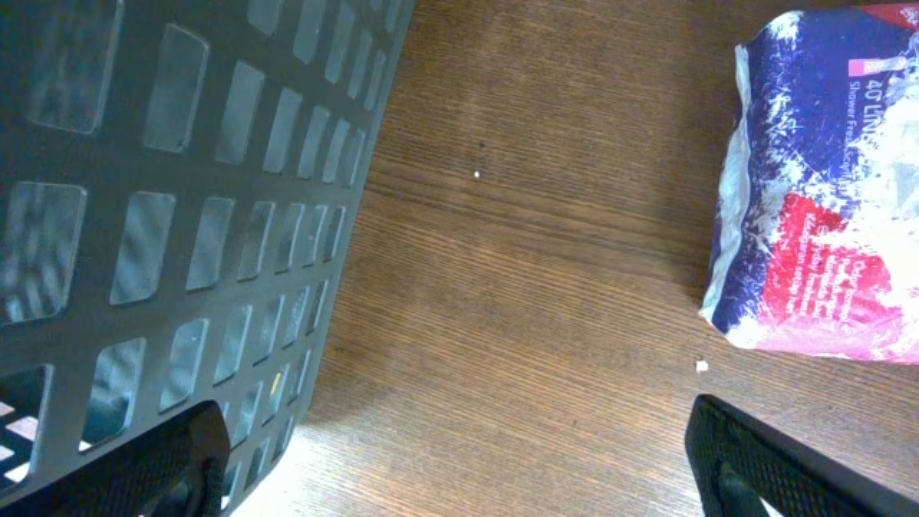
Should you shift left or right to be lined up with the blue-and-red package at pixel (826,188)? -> right
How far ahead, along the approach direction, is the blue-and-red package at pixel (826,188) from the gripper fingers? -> 9.4 cm ahead.
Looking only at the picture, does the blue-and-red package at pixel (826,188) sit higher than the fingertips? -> Yes.
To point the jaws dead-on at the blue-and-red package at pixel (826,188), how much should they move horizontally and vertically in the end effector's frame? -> The gripper should go 13.5 cm right and 2.1 cm up.
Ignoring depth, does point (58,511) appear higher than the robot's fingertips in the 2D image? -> No.
